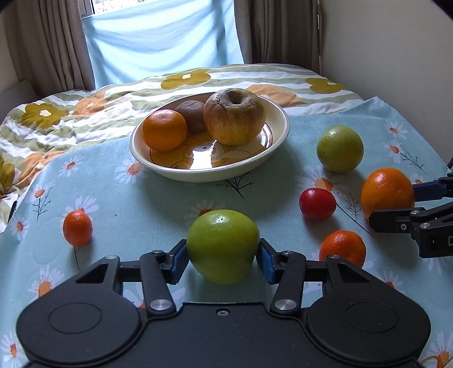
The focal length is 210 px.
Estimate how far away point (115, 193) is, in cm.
23.2
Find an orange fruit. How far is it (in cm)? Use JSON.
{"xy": [164, 129], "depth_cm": 23.2}
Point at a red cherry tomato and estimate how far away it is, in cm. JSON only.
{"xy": [316, 202], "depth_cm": 17.2}
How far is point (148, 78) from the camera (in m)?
1.05
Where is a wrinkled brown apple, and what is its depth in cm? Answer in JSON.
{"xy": [233, 114], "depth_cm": 20.9}
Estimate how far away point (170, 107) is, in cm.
30.4
